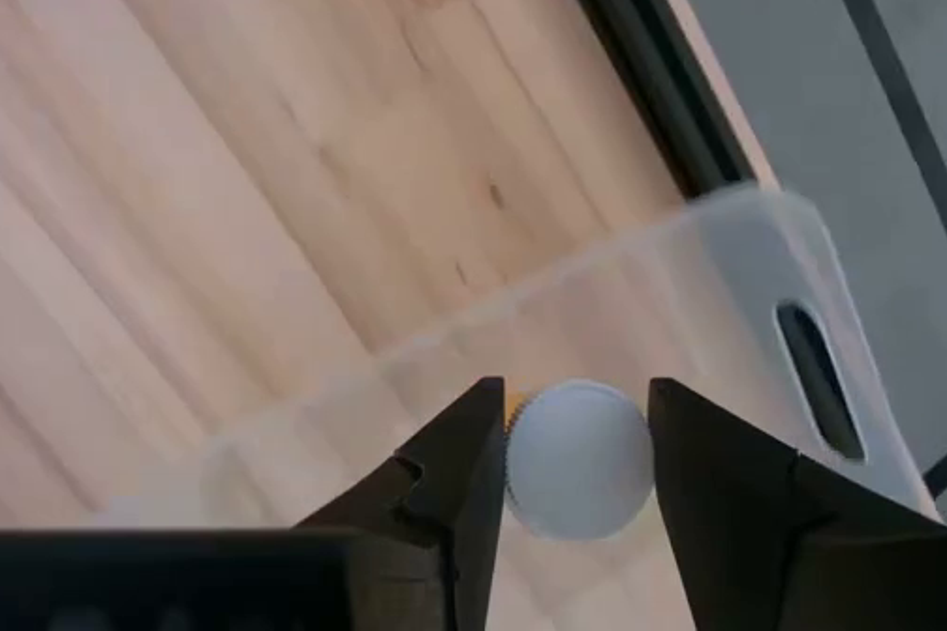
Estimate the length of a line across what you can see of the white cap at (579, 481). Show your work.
Real size ~ 2.8 cm
Edges: (579, 380), (579, 539)
Apparent size = 539 - 380 = 159 px
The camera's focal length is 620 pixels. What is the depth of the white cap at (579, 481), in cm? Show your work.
Depth = focal length * real size / apparent size = 620 * 2.8 / 159 = 10.9 cm
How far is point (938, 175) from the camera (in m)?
1.340
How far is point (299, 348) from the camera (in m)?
0.205
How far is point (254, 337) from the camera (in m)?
0.201
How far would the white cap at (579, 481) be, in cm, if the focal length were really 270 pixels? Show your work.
Depth = focal length * real size / apparent size = 270 * 2.8 / 159 = 4.8 cm
